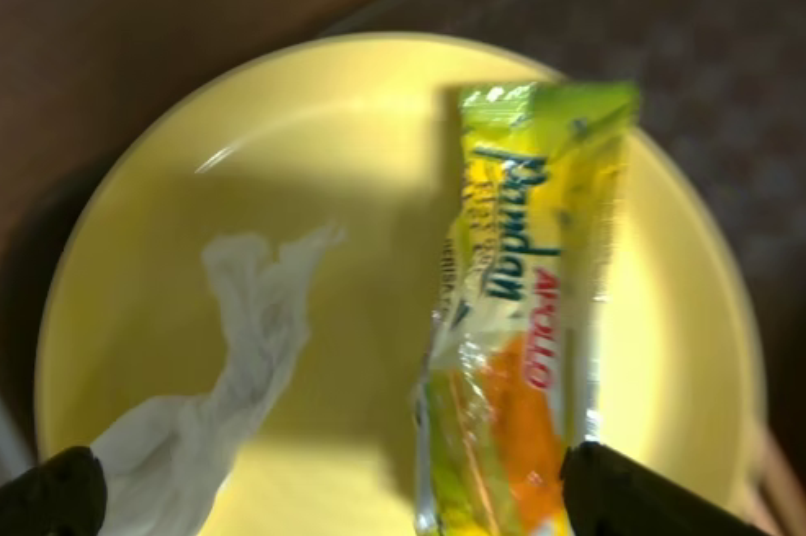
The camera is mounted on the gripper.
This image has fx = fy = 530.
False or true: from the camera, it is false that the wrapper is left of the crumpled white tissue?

true

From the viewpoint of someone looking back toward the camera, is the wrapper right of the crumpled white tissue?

no

